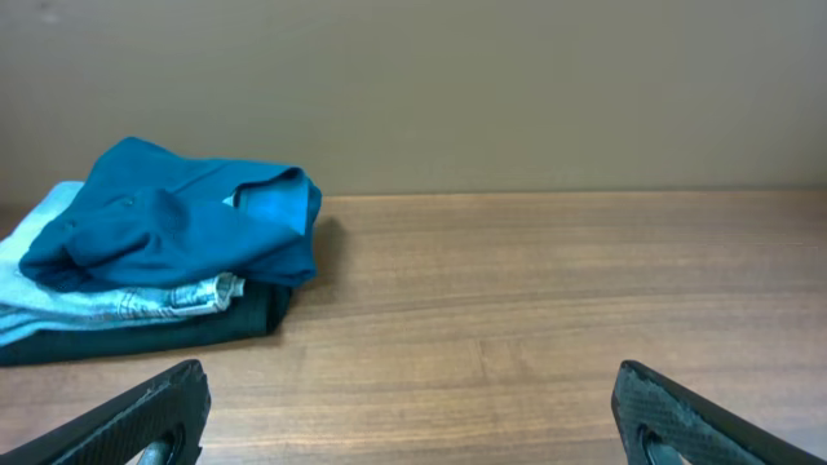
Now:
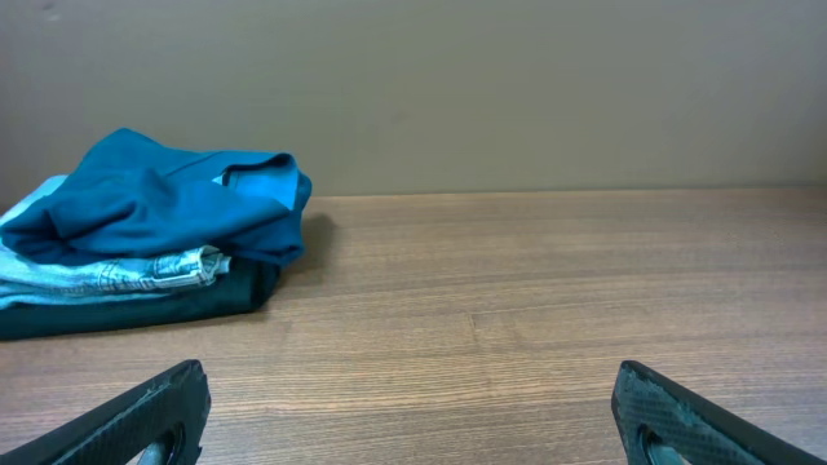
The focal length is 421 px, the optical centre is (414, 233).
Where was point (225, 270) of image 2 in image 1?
[240, 293]
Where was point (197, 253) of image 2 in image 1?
[212, 283]
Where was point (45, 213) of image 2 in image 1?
[63, 248]
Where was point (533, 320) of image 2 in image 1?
[539, 348]
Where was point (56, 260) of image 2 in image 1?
[75, 287]
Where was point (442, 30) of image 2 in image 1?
[456, 33]
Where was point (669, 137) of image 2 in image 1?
[685, 141]
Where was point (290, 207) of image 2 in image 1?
[302, 231]
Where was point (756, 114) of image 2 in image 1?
[777, 118]
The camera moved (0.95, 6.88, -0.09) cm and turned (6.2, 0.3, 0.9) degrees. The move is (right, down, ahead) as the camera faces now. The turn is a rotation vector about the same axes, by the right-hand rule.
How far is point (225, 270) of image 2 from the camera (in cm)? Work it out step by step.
In image 1: (240, 293)
Lens distortion: small
With the camera's turn undone = (240, 293) rotated by (-6.2, -0.3, -0.9) degrees = (235, 343)
Disparity in y = 343 - 270 = 73 px
Pixels from centre = 343 - 233 = 110 px
Depth = (focal length · move down - pixels from centre · move ahead) / disparity = (421 · 6.88 - 110 · (-0.09)) / 73 = (2896.48 - (-9.9)) / 73 = 2906.38 / 73 = 39.8 cm
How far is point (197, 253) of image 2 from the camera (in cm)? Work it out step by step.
In image 1: (212, 283)
Lens distortion: small
With the camera's turn undone = (212, 283) rotated by (-6.2, -0.3, -0.9) degrees = (207, 333)
Disparity in y = 333 - 253 = 80 px
Pixels from centre = 333 - 233 = 100 px
Depth = (focal length · move down - pixels from centre · move ahead) / disparity = (421 · 6.88 - 100 · (-0.09)) / 80 = (2896.48 - (-9)) / 80 = 2905.48 / 80 = 36.3 cm
